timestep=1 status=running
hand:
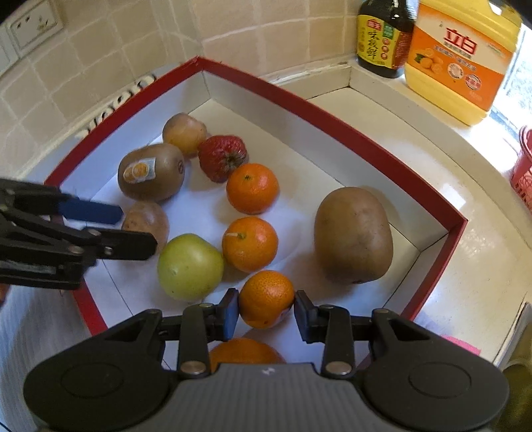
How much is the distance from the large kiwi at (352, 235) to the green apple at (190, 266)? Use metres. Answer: about 0.101 m
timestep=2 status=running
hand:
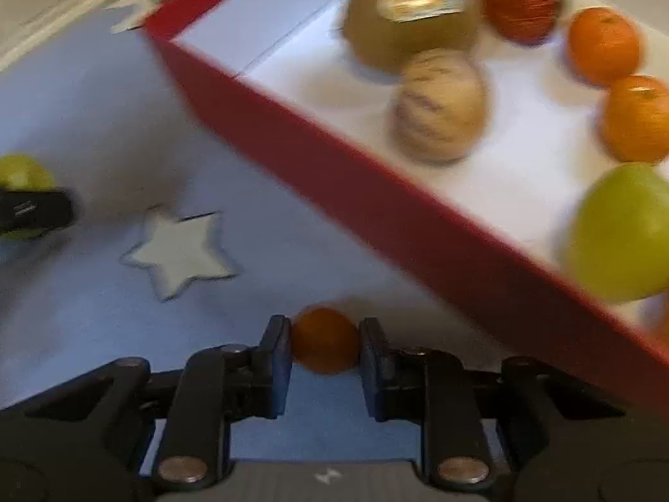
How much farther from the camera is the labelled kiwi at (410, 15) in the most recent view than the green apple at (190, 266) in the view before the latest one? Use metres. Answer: 0.040 m
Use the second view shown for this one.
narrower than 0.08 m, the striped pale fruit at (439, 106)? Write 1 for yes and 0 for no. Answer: 1
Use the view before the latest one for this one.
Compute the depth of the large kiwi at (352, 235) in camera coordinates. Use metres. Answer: about 0.143 m
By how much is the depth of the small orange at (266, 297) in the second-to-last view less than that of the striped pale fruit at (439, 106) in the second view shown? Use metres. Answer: 0.045 m
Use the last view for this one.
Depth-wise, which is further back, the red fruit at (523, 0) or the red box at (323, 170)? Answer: the red fruit
